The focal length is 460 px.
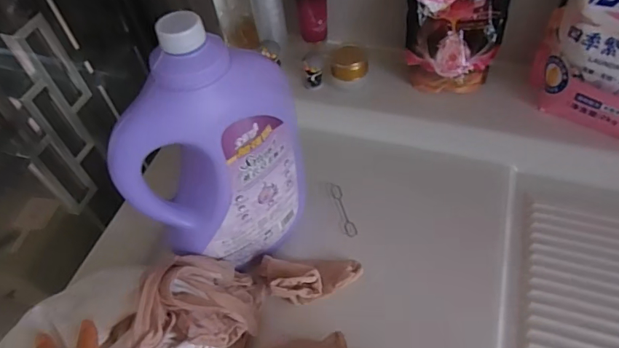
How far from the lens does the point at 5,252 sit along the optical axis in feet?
3.495

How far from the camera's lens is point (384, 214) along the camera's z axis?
1.837 ft

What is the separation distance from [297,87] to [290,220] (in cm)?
22.4

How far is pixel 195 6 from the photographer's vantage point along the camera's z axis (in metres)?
0.619

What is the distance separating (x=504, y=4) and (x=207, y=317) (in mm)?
508

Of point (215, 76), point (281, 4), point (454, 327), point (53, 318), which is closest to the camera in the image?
point (215, 76)

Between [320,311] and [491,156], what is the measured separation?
306 mm

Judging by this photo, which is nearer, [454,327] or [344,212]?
[454,327]

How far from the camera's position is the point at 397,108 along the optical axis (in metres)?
0.652

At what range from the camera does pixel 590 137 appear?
56.5 centimetres

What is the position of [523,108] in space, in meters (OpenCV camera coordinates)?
(0.282, -0.087, 0.603)

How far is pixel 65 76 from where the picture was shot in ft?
1.605

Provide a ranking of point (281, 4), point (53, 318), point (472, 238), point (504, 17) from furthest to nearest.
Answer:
point (281, 4) → point (504, 17) → point (472, 238) → point (53, 318)

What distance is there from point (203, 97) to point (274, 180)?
12.6 centimetres

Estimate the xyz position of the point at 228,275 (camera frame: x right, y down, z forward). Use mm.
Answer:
(-83, 103, 465)

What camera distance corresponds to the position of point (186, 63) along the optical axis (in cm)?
34.2

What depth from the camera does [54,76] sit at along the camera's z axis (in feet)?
1.561

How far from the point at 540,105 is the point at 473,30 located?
0.431ft

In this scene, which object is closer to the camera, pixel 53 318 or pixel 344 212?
pixel 53 318

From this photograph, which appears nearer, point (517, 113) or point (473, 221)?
point (473, 221)

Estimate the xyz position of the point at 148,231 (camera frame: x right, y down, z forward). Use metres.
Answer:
(-0.191, 0.068, 0.544)

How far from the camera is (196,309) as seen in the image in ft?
1.266

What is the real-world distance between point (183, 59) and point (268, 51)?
0.337 metres
